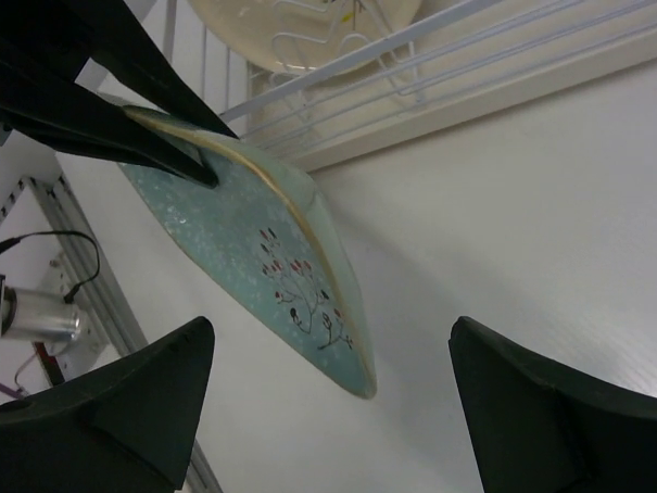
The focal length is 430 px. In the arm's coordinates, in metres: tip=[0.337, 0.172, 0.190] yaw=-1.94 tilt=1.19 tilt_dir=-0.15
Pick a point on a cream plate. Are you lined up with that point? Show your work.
Cream plate: pixel (299, 22)
Where the gripper would land if it went straight down: (464, 361)
Offset right in the image ≈ -0.090 m
Offset up in the image ≈ 0.279 m
Image right, in the arm's axes = (cos(yaw), sin(yaw)) = (cos(-1.94), sin(-1.94)) = (-0.361, -0.933)
Image up, in the arm's axes = (-sin(yaw), cos(yaw)) = (0.933, -0.361)
Move = offset right × image right + offset up × image up = -0.090 × (-0.361, -0.933) + 0.279 × (0.933, -0.361) = (0.293, -0.017) m
Target = tip + move = (0.337, 0.172) + (0.293, -0.017) = (0.630, 0.155) m
Distance to move = √(0.293² + (-0.017)²) = 0.293 m
Lined up (within 0.02 m)? 0.293 ≥ 0.02, so no
